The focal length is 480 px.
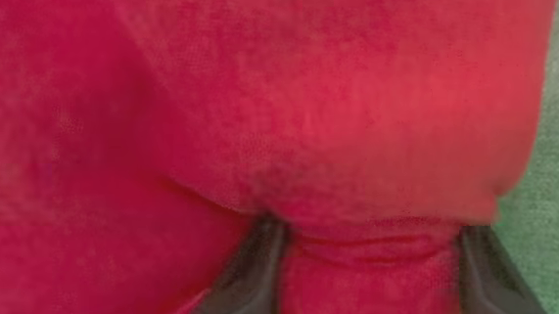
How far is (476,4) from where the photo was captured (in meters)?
0.078

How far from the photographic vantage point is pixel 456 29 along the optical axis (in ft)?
0.255

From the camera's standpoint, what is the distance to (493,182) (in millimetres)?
83

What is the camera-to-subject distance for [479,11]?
78 millimetres

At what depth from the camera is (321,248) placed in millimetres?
89

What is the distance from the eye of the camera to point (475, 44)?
78mm

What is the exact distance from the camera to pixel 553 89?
0.082m
